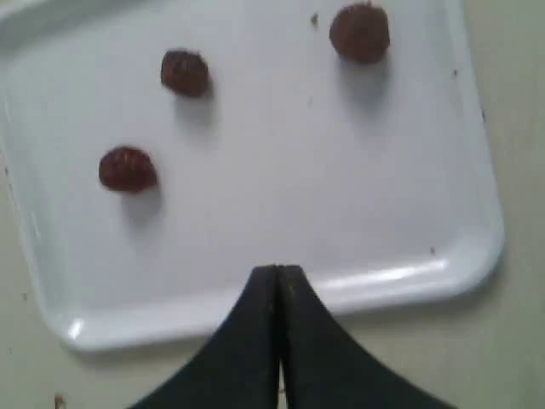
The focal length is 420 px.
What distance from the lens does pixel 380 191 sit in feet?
0.713

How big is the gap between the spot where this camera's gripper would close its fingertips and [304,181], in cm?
11.1

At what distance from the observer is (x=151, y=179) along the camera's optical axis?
0.231 m

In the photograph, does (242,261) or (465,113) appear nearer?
(465,113)

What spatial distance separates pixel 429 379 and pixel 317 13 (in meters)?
0.197

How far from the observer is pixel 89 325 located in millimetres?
250

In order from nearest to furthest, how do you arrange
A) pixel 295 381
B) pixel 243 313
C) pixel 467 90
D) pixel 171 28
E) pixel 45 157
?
1. pixel 295 381
2. pixel 243 313
3. pixel 467 90
4. pixel 171 28
5. pixel 45 157

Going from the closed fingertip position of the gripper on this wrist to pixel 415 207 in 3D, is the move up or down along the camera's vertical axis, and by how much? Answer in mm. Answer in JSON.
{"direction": "up", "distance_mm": 21}

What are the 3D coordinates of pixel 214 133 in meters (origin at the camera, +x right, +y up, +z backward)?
(-0.032, 0.029, -0.232)

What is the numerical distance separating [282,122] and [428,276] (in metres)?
0.109

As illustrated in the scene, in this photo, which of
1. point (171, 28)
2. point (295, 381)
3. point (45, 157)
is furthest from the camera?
point (45, 157)

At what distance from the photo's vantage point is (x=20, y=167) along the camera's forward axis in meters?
0.255

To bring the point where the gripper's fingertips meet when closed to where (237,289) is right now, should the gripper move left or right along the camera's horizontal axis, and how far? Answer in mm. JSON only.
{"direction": "left", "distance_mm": 21}

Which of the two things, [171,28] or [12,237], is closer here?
[171,28]

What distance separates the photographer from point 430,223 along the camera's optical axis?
0.214 m

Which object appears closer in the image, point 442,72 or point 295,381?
point 295,381

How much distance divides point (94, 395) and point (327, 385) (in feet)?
0.820

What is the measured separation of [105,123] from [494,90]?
208 mm

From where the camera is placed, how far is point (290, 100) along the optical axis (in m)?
0.222

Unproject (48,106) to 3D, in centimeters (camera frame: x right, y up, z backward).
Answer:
(-13.2, 4.7, -25.1)

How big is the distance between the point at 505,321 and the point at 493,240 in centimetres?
4.2

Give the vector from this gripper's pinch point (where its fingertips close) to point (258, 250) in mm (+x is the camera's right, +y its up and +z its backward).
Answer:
(-9, -5, -114)

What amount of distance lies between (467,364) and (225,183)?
0.513 ft

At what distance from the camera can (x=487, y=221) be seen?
8.09 inches

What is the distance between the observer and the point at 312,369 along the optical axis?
0.224 ft

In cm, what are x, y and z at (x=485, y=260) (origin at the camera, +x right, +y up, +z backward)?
(10.4, -3.6, -20.5)

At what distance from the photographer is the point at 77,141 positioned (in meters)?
0.249
